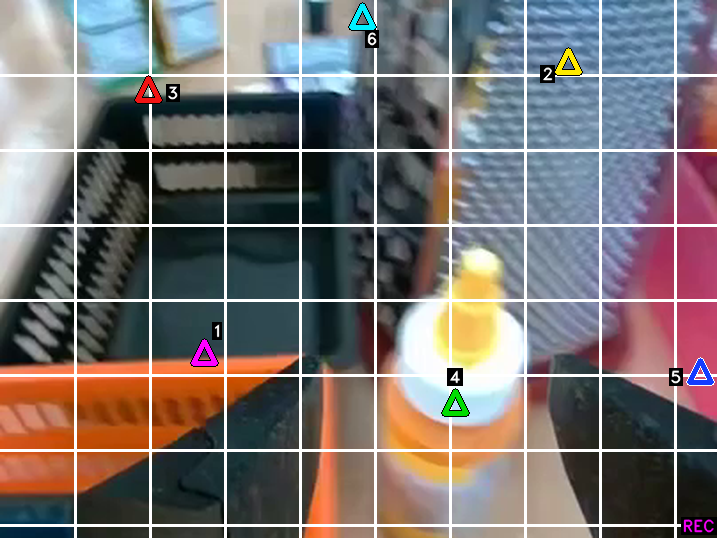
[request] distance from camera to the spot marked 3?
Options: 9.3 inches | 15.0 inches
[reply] 15.0 inches
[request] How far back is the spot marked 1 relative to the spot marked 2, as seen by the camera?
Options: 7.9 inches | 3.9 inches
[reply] 3.9 inches
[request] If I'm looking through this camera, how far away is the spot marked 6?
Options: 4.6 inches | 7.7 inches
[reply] 7.7 inches
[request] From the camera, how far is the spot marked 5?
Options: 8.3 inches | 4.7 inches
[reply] 8.3 inches
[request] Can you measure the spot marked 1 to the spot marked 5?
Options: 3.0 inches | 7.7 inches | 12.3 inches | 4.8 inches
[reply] 7.7 inches
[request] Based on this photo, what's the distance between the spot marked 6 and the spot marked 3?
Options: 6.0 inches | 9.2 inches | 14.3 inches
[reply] 9.2 inches
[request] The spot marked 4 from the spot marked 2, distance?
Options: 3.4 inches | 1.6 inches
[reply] 3.4 inches
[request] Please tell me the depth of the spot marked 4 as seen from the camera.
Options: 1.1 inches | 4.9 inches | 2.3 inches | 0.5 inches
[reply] 4.9 inches
